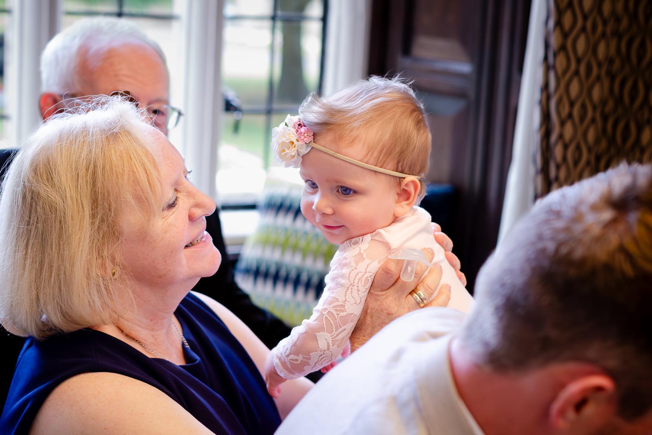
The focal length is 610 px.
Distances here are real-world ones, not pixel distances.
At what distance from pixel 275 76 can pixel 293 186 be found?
98 centimetres

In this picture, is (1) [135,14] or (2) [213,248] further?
(1) [135,14]

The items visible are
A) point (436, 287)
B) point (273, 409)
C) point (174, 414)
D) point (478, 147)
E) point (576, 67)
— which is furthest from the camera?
point (478, 147)

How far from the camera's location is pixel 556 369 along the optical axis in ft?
2.23

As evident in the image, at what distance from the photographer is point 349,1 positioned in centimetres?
381

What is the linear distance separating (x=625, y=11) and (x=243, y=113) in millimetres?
2197

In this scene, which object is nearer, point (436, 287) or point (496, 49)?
point (436, 287)

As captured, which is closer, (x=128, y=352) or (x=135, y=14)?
(x=128, y=352)

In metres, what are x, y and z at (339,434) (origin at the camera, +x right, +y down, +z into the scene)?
(0.02, 0.28, 0.78)

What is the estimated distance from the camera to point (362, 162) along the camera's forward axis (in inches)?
55.6

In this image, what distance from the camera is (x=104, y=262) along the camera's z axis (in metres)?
1.32

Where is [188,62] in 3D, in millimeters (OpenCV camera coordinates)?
(-799, -902, 3521)

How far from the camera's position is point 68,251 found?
1.25 m

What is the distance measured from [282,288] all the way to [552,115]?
1.61 metres

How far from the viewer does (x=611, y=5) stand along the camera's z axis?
109 inches

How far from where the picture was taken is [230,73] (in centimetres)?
376

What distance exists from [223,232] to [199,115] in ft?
2.33

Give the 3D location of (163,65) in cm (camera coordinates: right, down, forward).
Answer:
(-61, -57, 227)

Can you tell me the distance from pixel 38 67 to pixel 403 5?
2.11 m

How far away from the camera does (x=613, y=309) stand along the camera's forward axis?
24.7 inches

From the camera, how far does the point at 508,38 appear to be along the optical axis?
3016mm

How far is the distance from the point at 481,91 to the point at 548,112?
19.6 inches

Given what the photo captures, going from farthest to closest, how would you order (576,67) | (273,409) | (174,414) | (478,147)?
(478,147) → (576,67) → (273,409) → (174,414)
